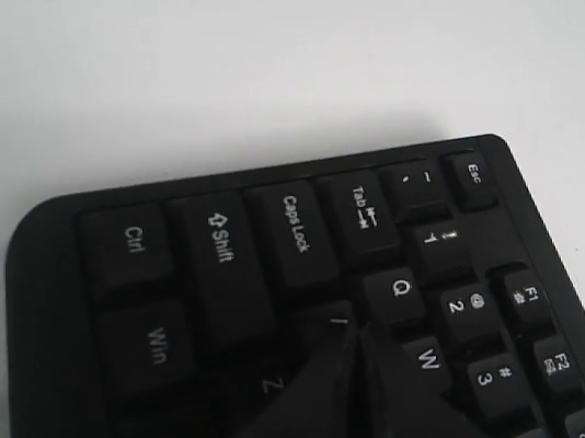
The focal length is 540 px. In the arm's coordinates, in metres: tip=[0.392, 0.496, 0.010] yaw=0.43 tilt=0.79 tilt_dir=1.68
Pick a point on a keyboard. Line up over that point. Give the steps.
Keyboard: at (157, 296)
Going straight down, the gripper lands at: (326, 401)
Error right in the picture ≈ -0.045 m
Error up in the picture ≈ 0.020 m
Picture right, in the arm's axes = (cos(yaw), sin(yaw)) = (cos(0.43), sin(0.43)) = (0.909, 0.417)
Picture up, in the arm's axes = (-sin(yaw), cos(yaw)) = (-0.417, 0.909)
Move = error right · picture right + error up · picture up = -0.045 · (0.909, 0.417) + 0.020 · (-0.417, 0.909) = (-0.049, -0.001) m
Target = tip + move = (0.392, 0.496) + (-0.049, -0.001) = (0.343, 0.495) m
Length of the move = √((-0.049)² + (-0.001)²) = 0.049 m
Lined up to begin with (within 0.02 m)? 0.049 ≥ 0.02, so no
